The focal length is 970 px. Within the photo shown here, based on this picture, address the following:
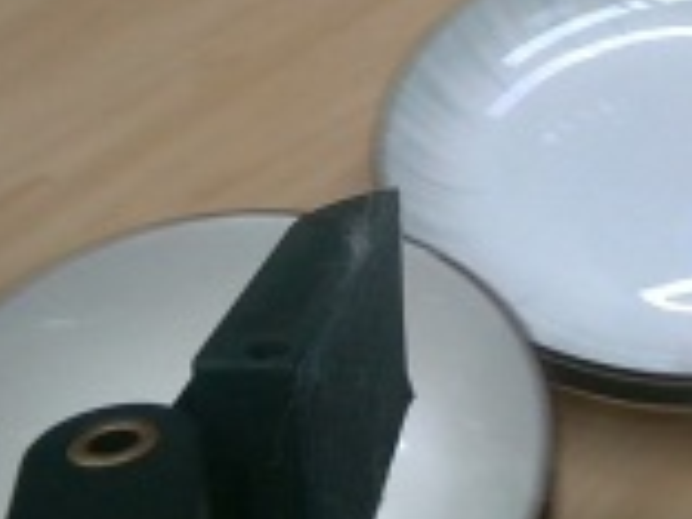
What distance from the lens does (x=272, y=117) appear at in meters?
0.366

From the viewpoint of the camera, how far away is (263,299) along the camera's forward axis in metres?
0.089

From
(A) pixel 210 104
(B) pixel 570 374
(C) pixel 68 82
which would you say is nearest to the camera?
(B) pixel 570 374

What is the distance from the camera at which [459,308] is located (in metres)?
0.197

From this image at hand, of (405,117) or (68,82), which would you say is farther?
(68,82)

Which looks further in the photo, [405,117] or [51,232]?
[51,232]

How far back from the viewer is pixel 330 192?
0.334 m

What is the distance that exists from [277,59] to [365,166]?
0.244ft

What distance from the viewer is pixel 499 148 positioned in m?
0.304

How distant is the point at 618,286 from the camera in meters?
0.264

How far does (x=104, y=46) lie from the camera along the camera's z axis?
421mm

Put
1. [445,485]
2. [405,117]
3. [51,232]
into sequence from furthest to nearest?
1. [51,232]
2. [405,117]
3. [445,485]

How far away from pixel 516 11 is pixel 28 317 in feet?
0.624

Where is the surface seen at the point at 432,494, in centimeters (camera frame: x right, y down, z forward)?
(1.6, 4.2, 17.3)

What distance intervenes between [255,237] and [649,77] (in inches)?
6.35

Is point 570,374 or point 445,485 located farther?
point 570,374

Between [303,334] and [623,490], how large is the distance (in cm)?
18.3

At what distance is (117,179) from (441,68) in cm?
12.8

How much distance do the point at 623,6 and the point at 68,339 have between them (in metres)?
0.214

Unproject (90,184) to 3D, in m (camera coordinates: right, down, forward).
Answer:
(-0.088, -0.027, 0.368)

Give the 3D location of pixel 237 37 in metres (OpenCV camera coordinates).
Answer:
(-0.042, -0.089, 0.403)

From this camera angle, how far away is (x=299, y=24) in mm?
399

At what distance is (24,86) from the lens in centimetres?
41.6
